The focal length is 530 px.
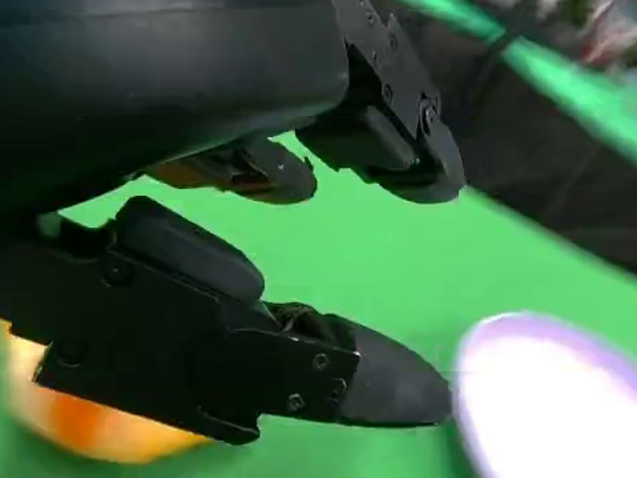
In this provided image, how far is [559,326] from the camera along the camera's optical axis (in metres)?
0.344

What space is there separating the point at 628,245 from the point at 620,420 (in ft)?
2.420

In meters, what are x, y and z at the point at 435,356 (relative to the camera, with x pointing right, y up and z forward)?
(0.070, -0.071, 0.309)

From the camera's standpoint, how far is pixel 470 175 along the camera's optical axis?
1001 millimetres

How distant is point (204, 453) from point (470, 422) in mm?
121

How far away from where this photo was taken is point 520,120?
0.919 metres

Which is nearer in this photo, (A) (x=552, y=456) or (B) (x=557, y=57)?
(A) (x=552, y=456)

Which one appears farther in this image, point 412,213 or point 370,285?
point 412,213

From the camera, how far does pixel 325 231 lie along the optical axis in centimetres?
37.7

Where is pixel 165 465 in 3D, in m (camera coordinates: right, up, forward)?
(-0.057, -0.085, 0.199)

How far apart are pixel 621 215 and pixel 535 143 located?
0.684 feet

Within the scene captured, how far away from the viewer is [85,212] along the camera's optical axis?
0.294 metres

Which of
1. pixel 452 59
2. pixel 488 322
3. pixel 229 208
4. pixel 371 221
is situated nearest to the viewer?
pixel 488 322

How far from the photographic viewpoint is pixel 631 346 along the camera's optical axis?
410mm

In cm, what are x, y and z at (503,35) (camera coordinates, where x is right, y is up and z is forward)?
(31.3, 34.6, 86.5)

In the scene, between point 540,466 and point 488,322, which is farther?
point 488,322

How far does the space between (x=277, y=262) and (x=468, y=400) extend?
5.41 inches

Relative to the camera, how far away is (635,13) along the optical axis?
1450 mm

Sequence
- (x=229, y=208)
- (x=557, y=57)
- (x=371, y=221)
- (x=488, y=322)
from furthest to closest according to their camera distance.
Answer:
(x=557, y=57), (x=371, y=221), (x=229, y=208), (x=488, y=322)

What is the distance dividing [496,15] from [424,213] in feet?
2.383

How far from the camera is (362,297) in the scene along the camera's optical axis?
0.328 metres

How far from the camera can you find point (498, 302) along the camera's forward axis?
38.7 centimetres

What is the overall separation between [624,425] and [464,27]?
75.6 centimetres
